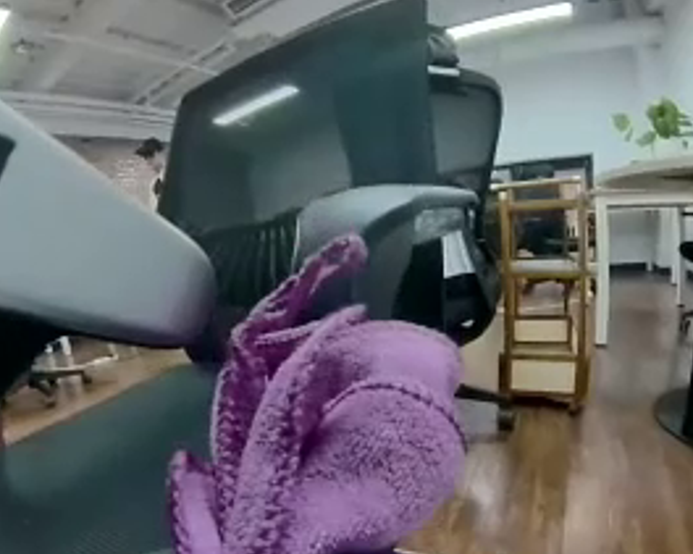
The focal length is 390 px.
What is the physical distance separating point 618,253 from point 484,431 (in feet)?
13.265

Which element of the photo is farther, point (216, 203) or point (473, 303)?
point (473, 303)

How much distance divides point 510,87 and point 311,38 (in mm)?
4710

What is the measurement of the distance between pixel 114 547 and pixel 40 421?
6.268ft

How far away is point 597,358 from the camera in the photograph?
1691mm

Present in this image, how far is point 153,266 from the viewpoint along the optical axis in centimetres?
7.5

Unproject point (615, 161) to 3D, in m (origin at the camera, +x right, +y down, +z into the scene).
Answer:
(3.003, -1.356, 4.178)

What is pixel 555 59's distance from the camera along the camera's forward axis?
4183 millimetres

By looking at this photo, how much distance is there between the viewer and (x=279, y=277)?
21.58 inches

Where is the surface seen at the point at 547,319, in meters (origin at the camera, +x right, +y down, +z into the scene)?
(0.943, 0.171, 1.807)

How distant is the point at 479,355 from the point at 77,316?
1930mm

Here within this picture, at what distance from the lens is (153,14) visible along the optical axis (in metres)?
3.074

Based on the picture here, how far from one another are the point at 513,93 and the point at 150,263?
17.371 feet

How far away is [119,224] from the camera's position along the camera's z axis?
69 mm

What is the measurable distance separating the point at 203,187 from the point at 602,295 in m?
1.941

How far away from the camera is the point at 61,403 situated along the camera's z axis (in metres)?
1.756

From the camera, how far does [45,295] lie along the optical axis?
5.9 cm

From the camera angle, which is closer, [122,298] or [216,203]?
[122,298]

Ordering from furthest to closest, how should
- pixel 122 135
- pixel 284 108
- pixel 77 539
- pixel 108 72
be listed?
pixel 122 135, pixel 108 72, pixel 284 108, pixel 77 539

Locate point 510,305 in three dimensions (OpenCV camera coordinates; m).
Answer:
(0.539, 0.083, 1.290)

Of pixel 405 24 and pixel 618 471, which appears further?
pixel 618 471

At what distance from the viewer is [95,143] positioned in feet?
13.492

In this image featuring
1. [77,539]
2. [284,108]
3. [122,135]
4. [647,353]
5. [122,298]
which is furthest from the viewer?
[122,135]
